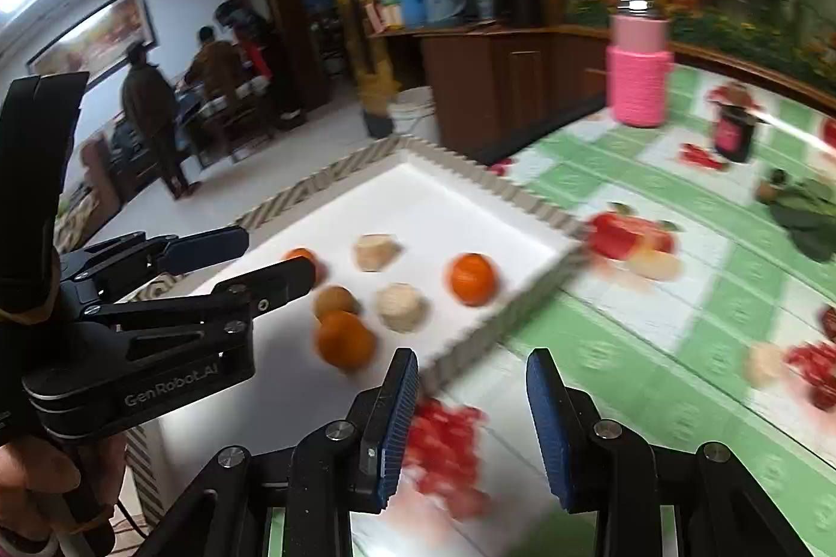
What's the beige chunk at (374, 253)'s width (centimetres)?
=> 3.2 centimeters
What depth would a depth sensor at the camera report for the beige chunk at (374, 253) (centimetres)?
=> 26.2 centimeters
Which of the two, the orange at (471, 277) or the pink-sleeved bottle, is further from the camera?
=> The pink-sleeved bottle
